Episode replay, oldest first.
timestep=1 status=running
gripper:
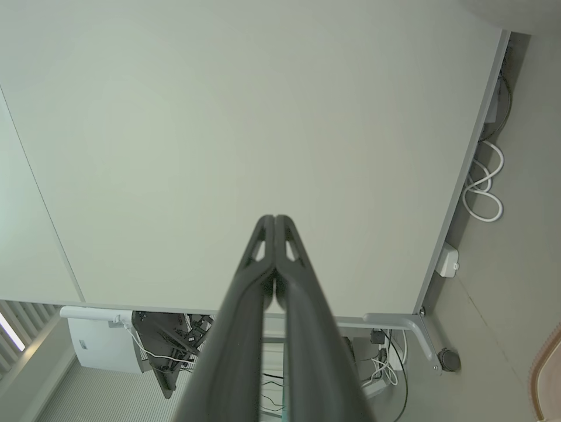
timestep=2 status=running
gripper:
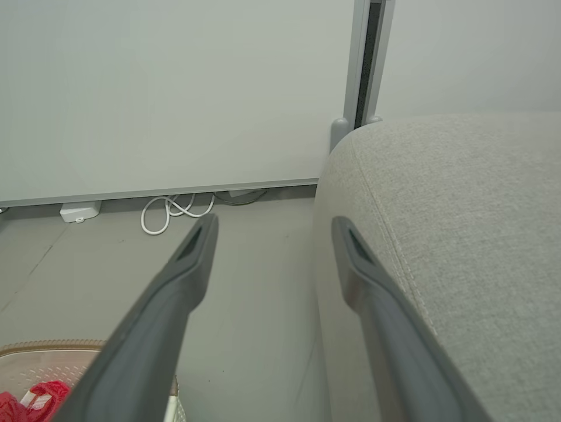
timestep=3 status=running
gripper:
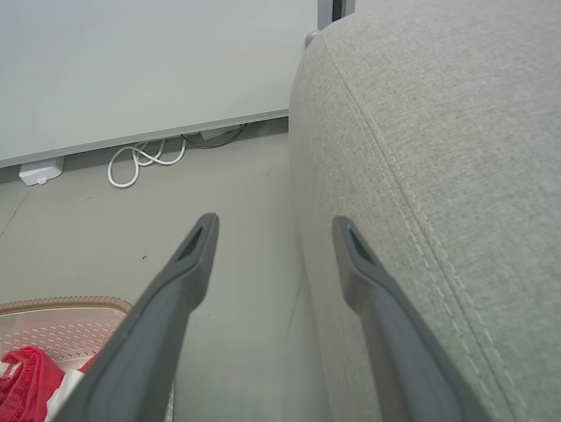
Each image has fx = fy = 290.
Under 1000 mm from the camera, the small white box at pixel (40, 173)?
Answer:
yes
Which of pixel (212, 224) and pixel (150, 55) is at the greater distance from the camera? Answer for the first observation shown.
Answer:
pixel (212, 224)
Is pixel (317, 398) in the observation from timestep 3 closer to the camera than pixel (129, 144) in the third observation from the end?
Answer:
yes
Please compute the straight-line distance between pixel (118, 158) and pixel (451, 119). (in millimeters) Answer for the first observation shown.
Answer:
827 mm
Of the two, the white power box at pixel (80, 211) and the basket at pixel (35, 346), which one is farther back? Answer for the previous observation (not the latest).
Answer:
the white power box
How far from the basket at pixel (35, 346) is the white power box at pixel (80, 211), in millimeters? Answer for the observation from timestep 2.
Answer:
515 mm
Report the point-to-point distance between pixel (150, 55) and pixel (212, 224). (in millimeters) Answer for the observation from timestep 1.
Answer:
444 mm
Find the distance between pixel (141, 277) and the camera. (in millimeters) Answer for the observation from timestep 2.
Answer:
623 mm
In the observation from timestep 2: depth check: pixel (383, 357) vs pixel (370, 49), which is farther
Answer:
pixel (370, 49)
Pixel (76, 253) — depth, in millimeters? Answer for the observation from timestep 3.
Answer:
552 mm
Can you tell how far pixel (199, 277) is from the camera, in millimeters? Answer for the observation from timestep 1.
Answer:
928 mm
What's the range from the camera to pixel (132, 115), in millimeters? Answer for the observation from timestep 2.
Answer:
616 mm
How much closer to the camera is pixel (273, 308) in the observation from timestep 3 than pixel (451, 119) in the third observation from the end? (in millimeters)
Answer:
207 mm
